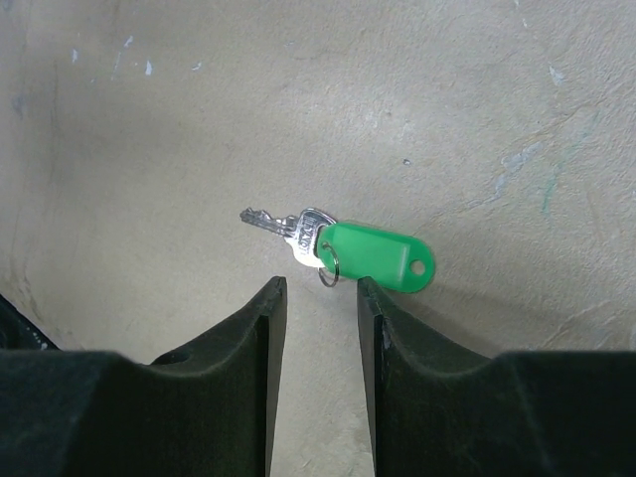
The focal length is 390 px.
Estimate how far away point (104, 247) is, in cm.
25.8
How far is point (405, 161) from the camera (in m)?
0.146
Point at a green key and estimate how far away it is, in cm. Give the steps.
Position in the image: (398, 260)
Edge pixels: (317, 241), (434, 271)
Size in pixels = √((434 - 317)² + (271 - 241)²) = 121 px
Physical size ≈ 5.0 cm
Distance from the camera = focal length · physical size / size in pixels = 390 · 5.0 / 121 = 16.1 cm
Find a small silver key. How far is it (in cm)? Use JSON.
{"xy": [299, 231], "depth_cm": 17.5}
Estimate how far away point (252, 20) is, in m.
0.170
